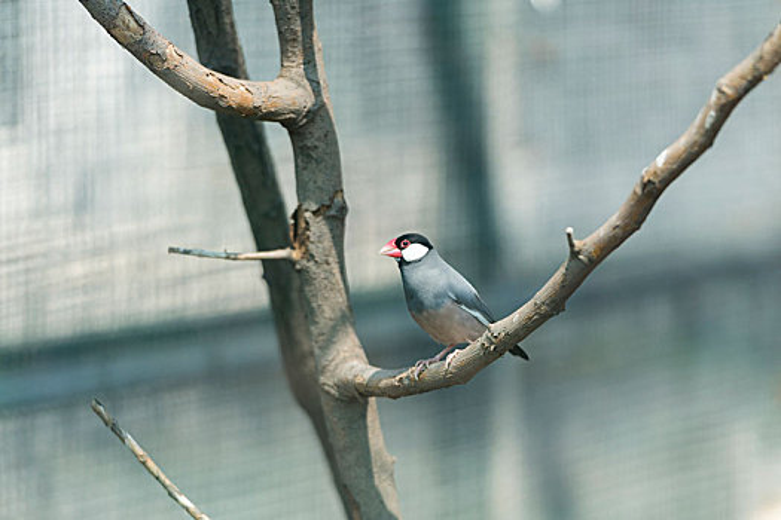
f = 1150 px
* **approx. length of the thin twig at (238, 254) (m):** 0.09
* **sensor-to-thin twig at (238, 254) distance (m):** 0.75
